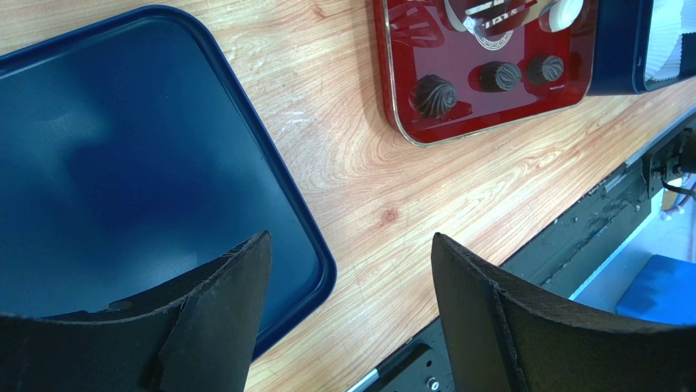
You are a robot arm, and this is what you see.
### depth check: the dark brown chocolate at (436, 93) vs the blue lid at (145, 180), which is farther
dark brown chocolate

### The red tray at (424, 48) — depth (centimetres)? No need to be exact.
25

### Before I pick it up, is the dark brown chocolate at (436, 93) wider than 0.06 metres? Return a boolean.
False

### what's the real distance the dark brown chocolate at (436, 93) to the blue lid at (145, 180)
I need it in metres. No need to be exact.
0.19

